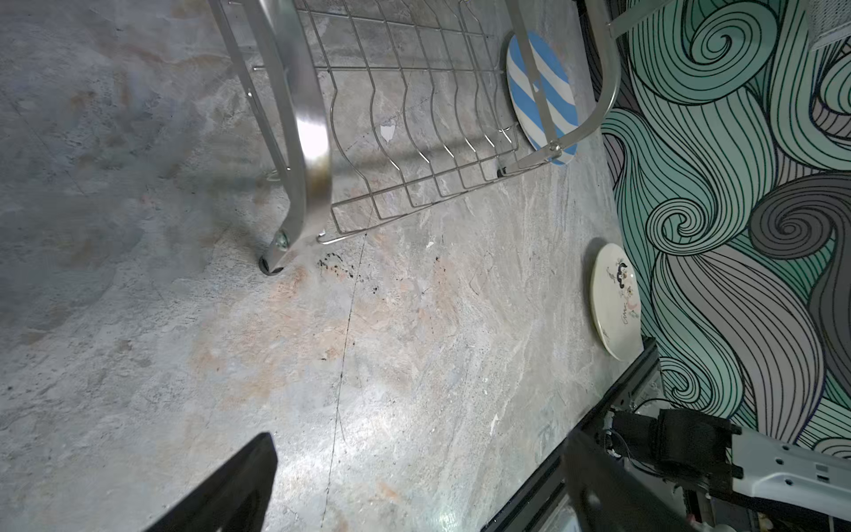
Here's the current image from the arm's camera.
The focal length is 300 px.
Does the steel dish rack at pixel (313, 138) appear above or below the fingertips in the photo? Above.
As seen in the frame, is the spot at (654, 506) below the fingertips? Yes.
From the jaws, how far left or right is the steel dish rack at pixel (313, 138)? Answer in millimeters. Left by 34 mm.
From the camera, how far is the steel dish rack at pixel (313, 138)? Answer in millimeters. 100 mm.
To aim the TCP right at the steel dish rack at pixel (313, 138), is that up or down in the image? Up.
